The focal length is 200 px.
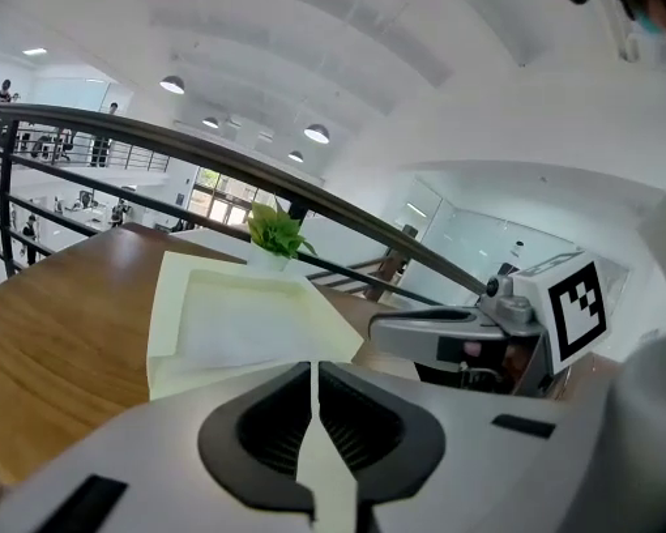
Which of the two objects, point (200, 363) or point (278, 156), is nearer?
point (200, 363)

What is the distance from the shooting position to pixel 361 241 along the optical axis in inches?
96.92

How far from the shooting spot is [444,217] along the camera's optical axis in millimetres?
3922

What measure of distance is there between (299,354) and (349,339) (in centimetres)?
9.6

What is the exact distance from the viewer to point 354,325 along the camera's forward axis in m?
0.503

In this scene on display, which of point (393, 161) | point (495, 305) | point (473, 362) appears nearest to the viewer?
point (473, 362)

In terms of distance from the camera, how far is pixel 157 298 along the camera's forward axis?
18.5 centimetres

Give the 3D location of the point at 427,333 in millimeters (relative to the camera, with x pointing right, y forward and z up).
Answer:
(70, 135, -49)

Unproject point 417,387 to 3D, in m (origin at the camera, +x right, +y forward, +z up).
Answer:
(0.034, 0.068, -0.047)

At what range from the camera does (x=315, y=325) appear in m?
0.387

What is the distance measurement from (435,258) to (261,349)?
0.820m

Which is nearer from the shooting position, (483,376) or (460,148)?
(483,376)

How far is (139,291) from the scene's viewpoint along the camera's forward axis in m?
0.231

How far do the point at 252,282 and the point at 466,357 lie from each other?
1.215ft

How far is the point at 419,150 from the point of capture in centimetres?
267.0

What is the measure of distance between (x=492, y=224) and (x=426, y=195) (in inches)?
55.04

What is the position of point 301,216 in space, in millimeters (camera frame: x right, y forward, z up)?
(-102, 621, 164)

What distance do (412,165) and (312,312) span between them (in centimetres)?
326.3

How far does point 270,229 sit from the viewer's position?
411mm

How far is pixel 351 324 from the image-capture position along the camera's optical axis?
505mm

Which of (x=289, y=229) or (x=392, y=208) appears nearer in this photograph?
(x=289, y=229)

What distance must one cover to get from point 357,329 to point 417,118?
3661mm

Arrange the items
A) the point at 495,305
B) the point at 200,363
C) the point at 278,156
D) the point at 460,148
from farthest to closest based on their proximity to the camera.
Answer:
the point at 278,156 > the point at 460,148 > the point at 200,363 > the point at 495,305
